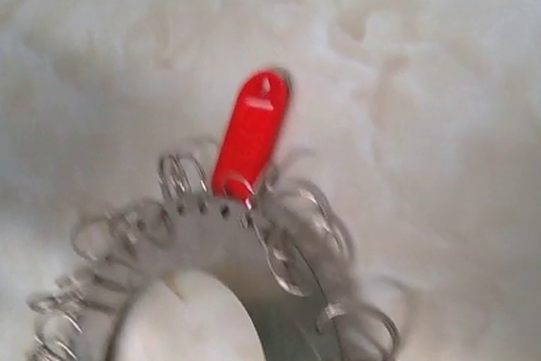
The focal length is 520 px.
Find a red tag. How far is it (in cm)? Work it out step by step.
Location: (259, 108)
Edges: (232, 196), (272, 71)
Apparent span = sqrt((272 - 232)^2 + (196 - 71)^2) = 131 px
Real span: about 4.5 cm
Depth = focal length * real span / apparent span = 520 * 4.5 / 131 = 17.9 cm
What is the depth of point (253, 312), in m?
0.169
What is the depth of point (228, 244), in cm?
18.3
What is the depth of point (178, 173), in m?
0.201
